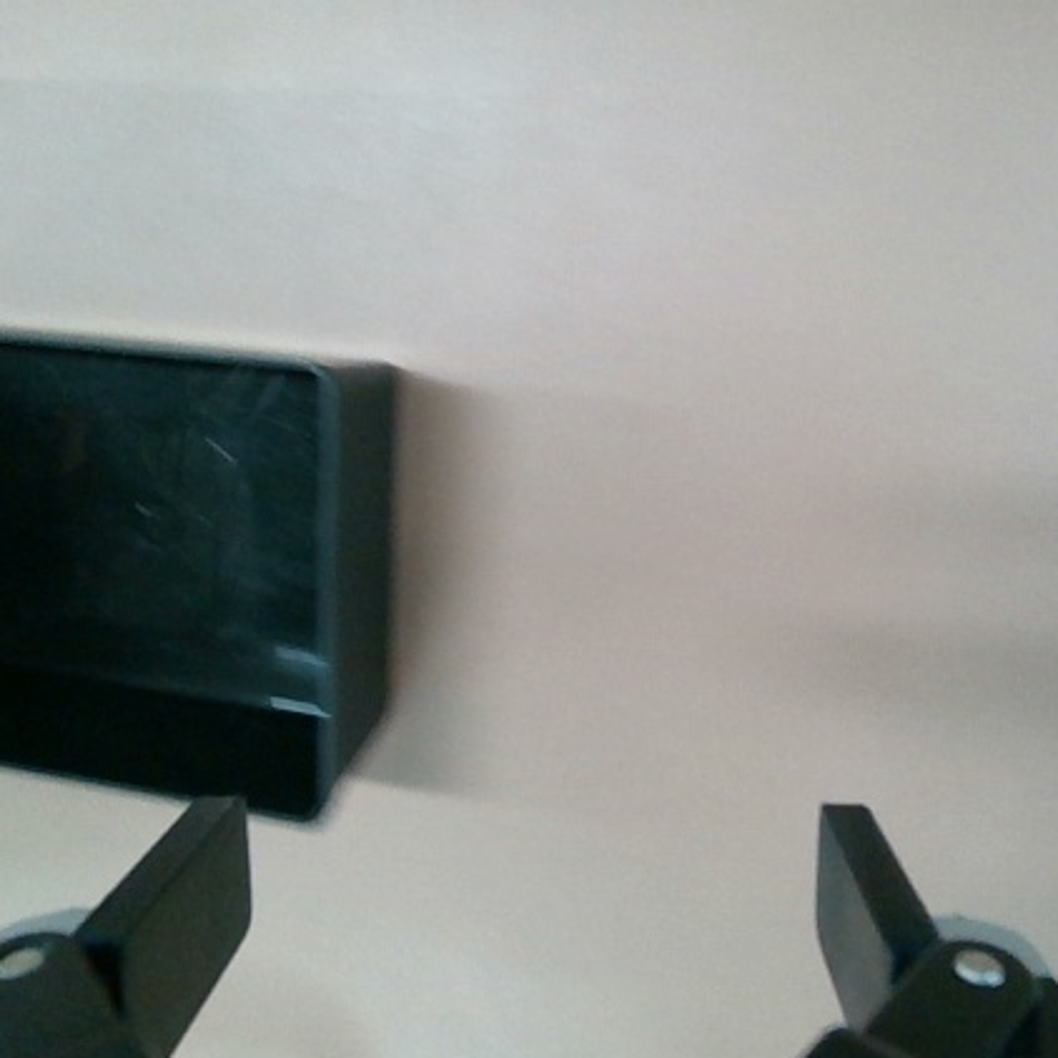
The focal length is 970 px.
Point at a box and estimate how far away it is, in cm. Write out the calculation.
Location: (91, 560)
Endpoints: (71, 772), (105, 345)
Span in pixels = sqrt((105 - 71)**2 + (772 - 345)**2) = 428 px
Actual span ~ 24.2 cm
Distance from the camera = focal length * actual span / span in pixels = 970 * 24.2 / 428 = 54.8 cm
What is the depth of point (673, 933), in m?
0.581
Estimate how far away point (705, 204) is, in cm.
50.0
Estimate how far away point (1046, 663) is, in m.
0.509
